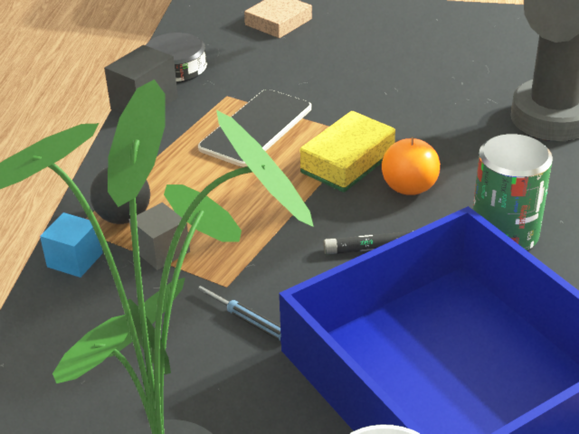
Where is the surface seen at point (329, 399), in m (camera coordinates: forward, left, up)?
(0.928, -0.037, -0.166)

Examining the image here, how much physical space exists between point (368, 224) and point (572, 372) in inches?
11.32

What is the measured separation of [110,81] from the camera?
130.2 centimetres

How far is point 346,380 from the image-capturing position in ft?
2.89

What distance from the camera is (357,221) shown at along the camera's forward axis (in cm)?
114.0

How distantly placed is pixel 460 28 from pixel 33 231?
3.432 ft

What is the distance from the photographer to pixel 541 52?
121.7 centimetres

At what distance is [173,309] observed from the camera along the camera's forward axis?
3.397ft

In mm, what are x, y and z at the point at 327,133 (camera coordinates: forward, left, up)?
(1212, -45, 99)

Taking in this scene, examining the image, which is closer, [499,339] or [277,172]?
[277,172]

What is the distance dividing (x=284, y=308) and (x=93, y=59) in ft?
6.12

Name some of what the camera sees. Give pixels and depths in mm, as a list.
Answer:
- block [139, 74]: 1279 mm
- can [513, 186]: 1029 mm

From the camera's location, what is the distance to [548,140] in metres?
1.25

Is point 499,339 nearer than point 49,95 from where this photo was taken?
Yes

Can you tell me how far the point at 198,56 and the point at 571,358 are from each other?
66.4 cm

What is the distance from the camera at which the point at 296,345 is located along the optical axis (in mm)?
950

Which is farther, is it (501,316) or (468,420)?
(501,316)

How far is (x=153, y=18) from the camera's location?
283.4cm
